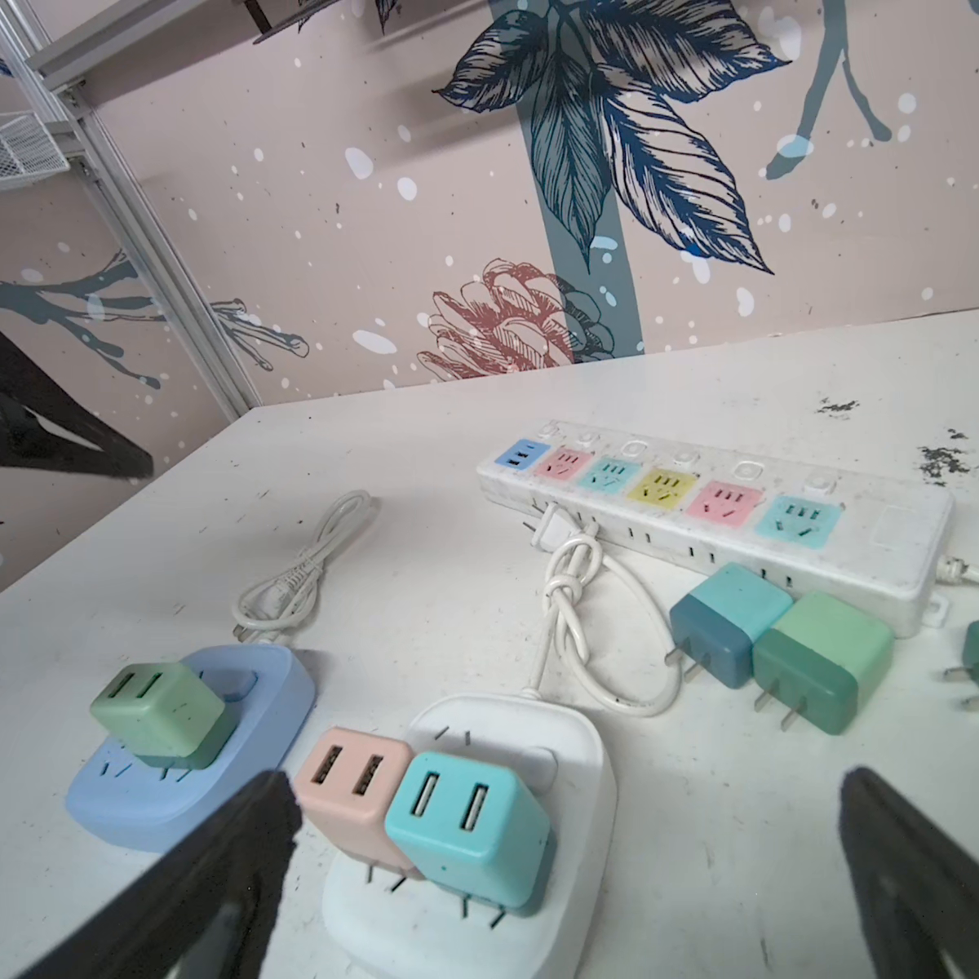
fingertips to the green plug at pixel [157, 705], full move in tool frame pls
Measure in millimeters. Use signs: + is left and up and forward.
[+179, -106, +116]
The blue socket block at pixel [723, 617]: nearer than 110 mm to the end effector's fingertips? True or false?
false
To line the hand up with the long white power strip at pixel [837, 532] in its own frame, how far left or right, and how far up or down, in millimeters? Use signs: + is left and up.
[-139, -58]
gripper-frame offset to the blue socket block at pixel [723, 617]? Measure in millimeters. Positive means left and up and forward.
[-76, -82, +140]
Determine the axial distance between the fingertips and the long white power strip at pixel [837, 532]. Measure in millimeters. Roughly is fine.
171
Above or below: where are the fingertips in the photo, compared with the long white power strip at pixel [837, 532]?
below
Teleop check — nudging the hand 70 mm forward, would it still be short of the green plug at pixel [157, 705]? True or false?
true
